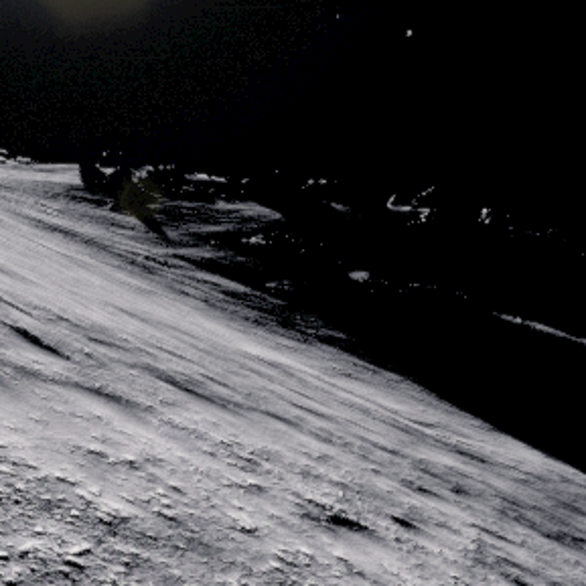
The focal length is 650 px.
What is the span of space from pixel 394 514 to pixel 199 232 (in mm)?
36773

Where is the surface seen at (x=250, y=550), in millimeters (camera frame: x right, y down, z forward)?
(-261, 1443, 3625)

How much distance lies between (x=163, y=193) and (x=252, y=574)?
5346 centimetres

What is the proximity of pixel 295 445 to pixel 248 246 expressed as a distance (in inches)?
1252

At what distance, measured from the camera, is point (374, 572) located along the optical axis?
4.45 m

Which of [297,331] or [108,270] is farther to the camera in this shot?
[297,331]

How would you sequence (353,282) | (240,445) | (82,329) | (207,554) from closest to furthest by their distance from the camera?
(207,554) → (240,445) → (82,329) → (353,282)

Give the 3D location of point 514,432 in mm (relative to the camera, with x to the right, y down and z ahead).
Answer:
(7176, 4809, 24033)

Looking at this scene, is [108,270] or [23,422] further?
[108,270]

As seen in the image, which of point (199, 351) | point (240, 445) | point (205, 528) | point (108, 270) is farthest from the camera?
point (108, 270)

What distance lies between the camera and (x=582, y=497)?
1841 centimetres

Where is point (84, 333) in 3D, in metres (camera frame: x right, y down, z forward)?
(-2.72, 0.54, 8.03)

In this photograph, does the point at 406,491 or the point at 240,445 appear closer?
the point at 240,445

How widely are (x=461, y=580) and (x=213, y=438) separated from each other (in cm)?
227

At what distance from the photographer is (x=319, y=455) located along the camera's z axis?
7923 mm

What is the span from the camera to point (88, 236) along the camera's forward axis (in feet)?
102

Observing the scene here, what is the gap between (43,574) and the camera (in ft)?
7.38

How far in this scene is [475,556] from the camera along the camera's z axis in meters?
6.62

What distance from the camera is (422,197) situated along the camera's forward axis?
61.3 metres

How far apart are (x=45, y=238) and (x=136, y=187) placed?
33888mm

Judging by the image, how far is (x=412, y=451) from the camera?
1297 cm

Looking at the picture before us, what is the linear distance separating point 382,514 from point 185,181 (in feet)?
189

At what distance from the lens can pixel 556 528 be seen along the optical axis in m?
11.7
